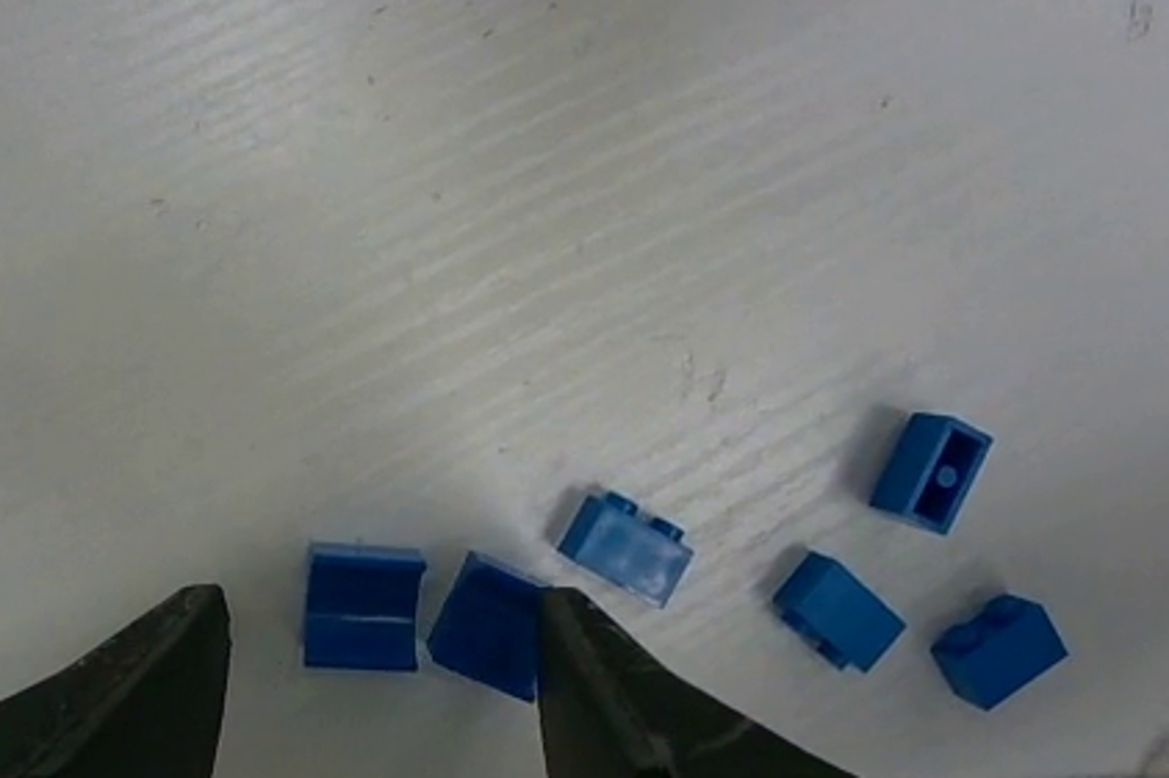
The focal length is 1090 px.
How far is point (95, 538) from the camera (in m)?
0.150
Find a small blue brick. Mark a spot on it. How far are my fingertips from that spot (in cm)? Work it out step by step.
Where the fingertips would meet: pixel (396, 610), depth: about 14.9 cm
Small blue brick: pixel (829, 607), depth: about 15.9 cm
Ahead = object depth - fingertip depth = 15.9 - 14.9 = 1.0 cm
Right of the fingertips: about 6.3 cm
Down from the fingertips: about 0.1 cm
Total distance = sqrt(ahead^2 + right^2 + down^2) = sqrt(1.0^2 + 6.3^2 + 0.1^2) = 6.4 cm
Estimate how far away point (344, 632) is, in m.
0.152
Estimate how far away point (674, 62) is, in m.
0.152
